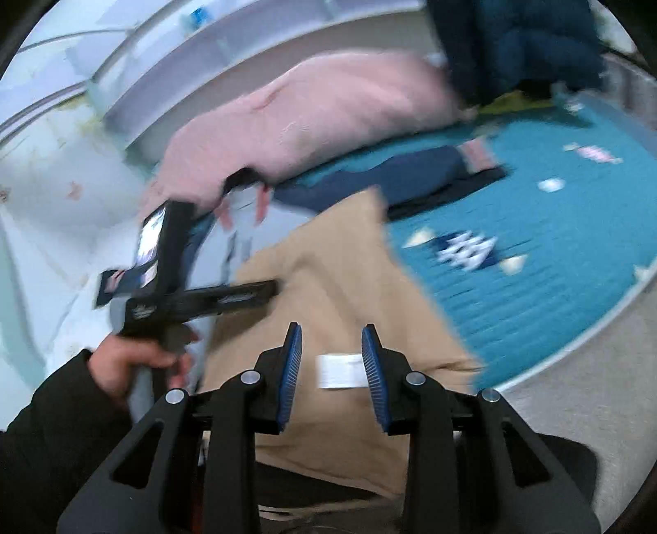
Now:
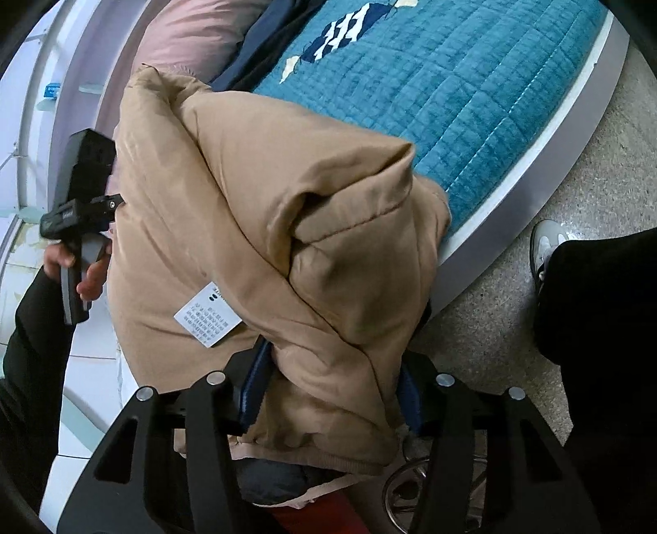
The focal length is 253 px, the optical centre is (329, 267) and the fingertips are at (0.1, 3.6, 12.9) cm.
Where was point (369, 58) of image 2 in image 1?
[473, 293]
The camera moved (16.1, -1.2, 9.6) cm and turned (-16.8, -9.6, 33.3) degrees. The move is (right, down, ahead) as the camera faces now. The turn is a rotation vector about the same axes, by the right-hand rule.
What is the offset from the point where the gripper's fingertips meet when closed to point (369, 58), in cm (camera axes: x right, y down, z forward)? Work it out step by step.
Same point in image 1: (473, 293)
Lens distortion: too large to triangulate
Depth ≈ 15.3 cm
Right of the camera ≈ 3.3 cm
Down from the camera ≈ -17.2 cm
From the fingertips = (right, down, depth) - fingertips = (3.3, -17.2, 15.3) - (0.1, 3.6, 12.9) = (3.2, -20.8, 2.4) cm
Would closing now pinch that exact spot? no
